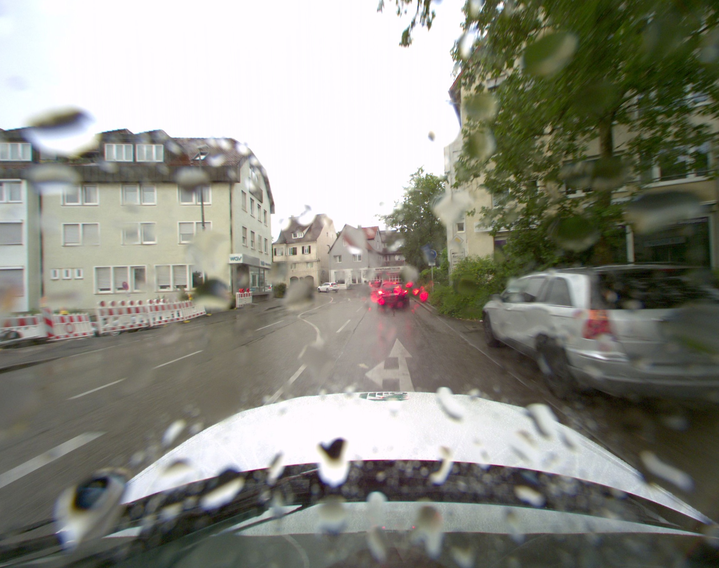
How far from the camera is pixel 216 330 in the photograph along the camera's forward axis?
71.0ft

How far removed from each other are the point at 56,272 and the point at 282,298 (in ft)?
56.9

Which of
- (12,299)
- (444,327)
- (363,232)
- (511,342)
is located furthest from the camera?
(363,232)

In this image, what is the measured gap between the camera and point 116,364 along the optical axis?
11808 mm

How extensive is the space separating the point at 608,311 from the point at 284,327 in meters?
9.67

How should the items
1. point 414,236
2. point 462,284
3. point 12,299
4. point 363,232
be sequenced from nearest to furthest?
point 462,284, point 12,299, point 414,236, point 363,232

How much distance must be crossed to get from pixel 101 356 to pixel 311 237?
153 ft

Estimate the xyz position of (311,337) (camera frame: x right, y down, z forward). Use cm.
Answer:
(-133, 149, 852)

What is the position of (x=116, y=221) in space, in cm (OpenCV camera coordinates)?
(-1683, -433, 2176)

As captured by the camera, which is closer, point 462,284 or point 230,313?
point 462,284

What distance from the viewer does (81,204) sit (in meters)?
21.8

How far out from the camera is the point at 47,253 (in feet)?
71.1

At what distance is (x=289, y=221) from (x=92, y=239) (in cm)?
4319

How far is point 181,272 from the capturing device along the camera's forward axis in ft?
72.1

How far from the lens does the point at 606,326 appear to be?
297 cm

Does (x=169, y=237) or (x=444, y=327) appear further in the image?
(x=169, y=237)

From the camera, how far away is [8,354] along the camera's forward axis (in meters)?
8.26

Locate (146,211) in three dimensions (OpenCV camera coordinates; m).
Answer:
(-14.85, -5.00, 21.80)

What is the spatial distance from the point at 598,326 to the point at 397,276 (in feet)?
169

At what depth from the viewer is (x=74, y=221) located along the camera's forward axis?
2175 cm

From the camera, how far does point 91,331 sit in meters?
11.4

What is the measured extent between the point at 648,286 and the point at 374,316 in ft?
33.7

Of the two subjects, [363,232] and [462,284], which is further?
[363,232]
